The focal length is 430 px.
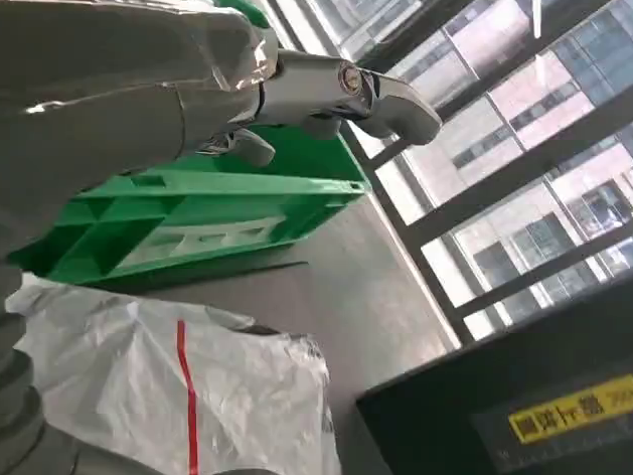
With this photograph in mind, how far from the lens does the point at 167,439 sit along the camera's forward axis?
0.243 m

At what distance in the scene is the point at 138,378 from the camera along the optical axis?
0.247m

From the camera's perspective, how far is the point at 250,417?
0.982ft

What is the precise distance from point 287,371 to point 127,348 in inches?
5.53

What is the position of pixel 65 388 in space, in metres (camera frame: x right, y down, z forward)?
(-0.123, 0.075, 0.215)

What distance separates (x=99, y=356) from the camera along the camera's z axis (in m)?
0.235

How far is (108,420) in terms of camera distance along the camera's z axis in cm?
22.2

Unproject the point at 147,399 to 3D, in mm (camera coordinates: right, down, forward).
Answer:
(-95, 91, 245)

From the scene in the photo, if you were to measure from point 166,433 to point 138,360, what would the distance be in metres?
0.044

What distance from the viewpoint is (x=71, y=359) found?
0.223 m

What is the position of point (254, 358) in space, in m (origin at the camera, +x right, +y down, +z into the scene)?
(-0.048, 0.093, 0.331)

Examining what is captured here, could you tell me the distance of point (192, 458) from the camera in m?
0.249

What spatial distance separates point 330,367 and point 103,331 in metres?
0.229

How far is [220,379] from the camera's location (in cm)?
29.7

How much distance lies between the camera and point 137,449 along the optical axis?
226 mm
